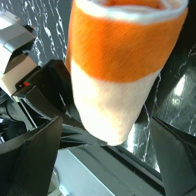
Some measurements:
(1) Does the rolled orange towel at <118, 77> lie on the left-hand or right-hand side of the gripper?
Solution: right
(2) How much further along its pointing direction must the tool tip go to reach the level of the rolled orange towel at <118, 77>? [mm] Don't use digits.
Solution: nineteen millimetres
